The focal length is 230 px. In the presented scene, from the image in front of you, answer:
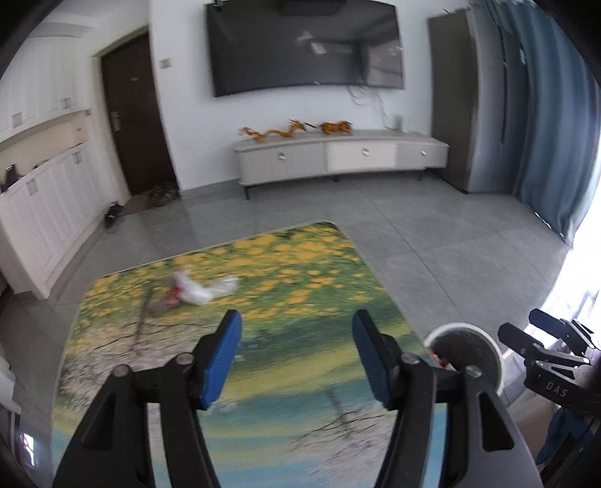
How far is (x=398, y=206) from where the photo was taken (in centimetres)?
146.2

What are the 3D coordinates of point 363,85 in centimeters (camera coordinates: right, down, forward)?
(53.7, -137.3, 146.6)

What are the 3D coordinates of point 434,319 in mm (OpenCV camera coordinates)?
(535, 260, 761)

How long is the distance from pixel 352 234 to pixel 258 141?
97.5 centimetres

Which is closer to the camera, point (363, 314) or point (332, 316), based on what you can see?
point (363, 314)

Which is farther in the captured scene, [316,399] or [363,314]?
[316,399]

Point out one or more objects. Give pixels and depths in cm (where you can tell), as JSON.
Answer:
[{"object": "wall TV", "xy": [304, 49]}, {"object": "low TV cabinet", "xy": [338, 158], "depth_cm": 160.0}]

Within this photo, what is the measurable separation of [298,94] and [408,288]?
1575 mm

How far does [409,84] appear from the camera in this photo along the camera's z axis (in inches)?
58.69

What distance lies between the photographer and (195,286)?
321mm

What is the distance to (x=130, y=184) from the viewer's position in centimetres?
221.1

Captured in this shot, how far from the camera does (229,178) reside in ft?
6.094

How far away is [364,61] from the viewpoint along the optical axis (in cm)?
131.3

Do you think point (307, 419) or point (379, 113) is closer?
point (307, 419)

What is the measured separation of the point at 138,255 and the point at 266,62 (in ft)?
5.398

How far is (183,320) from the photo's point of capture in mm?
307

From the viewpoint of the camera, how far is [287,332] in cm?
28.4

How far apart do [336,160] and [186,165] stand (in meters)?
1.244
